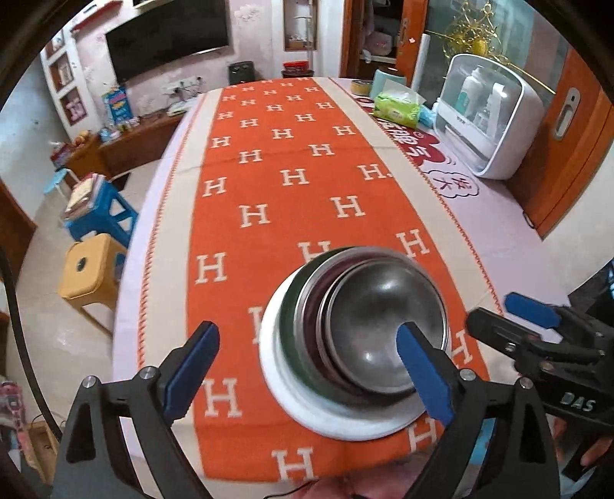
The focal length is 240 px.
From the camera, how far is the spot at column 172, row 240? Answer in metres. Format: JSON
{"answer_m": 0.333}

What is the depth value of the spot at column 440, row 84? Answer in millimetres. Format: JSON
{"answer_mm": 571}

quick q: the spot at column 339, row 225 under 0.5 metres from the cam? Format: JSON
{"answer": true}

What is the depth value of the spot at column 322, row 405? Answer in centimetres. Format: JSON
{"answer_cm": 20.9}

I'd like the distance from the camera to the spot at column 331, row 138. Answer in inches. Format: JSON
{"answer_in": 19.1}

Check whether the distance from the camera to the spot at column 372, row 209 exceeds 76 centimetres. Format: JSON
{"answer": false}

